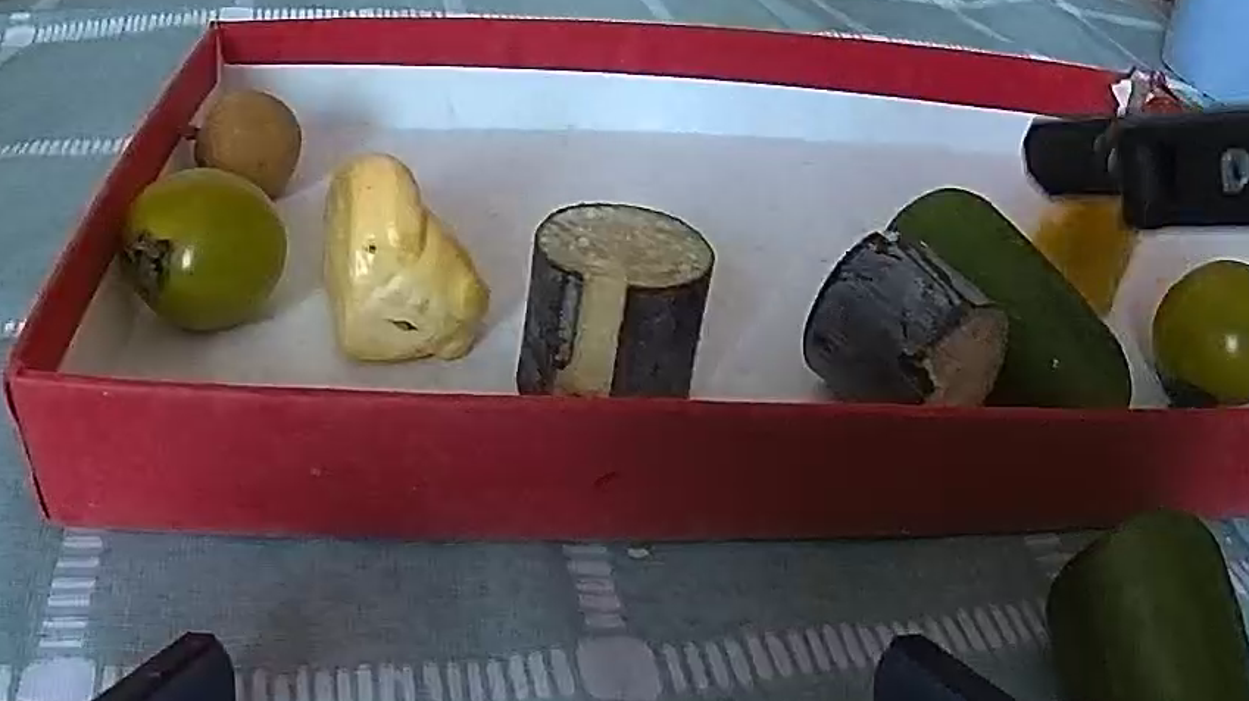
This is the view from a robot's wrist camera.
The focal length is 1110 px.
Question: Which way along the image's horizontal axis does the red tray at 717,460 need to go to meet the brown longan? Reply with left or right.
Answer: left

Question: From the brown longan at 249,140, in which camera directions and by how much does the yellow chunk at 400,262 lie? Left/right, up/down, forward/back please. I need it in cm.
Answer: 5 to the right, then 4 down, then 5 back

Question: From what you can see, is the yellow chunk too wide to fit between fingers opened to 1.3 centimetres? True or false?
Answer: True

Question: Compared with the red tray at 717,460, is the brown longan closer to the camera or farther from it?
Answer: farther

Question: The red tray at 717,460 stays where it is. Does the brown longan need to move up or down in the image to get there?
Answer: down

